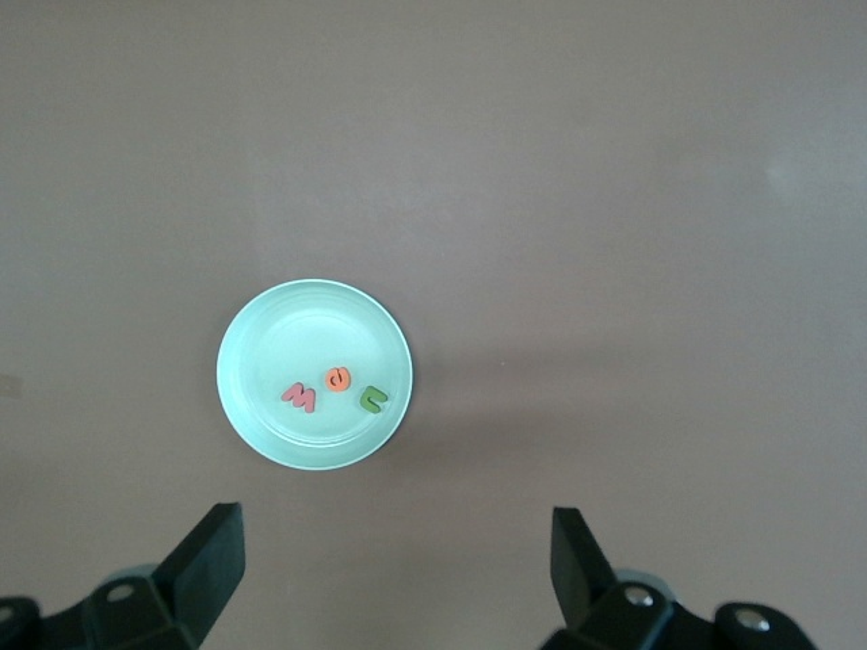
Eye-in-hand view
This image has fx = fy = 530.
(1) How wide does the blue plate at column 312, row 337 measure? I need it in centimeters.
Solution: 19.9 centimeters
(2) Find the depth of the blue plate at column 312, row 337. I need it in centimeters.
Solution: 55.2 centimeters
